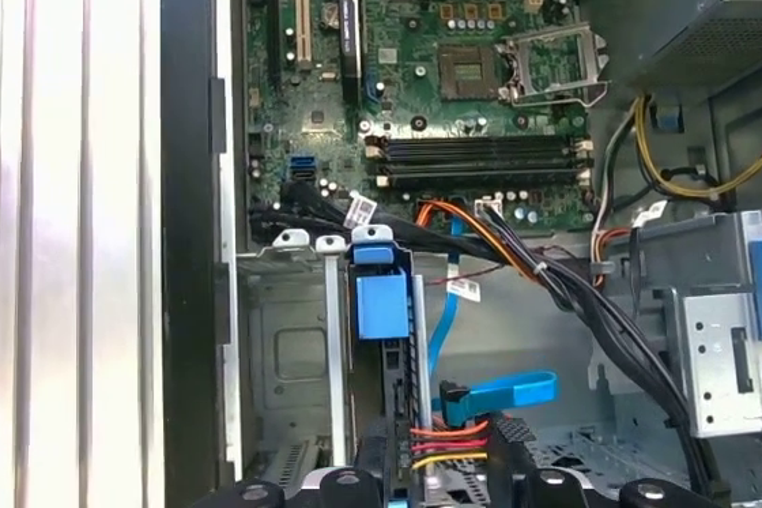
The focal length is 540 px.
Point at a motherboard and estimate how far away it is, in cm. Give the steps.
Position in the image: (423, 53)
Edge pixels: (245, 49), (594, 76)
Apparent size = √((594 - 245)² + (76 - 49)²) = 350 px
True size ≈ 24.7 cm
Depth = focal length × true size / apparent size = 540 × 24.7 / 350 = 38.1 cm
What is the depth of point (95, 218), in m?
0.372
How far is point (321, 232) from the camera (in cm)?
31.6
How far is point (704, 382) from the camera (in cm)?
23.3
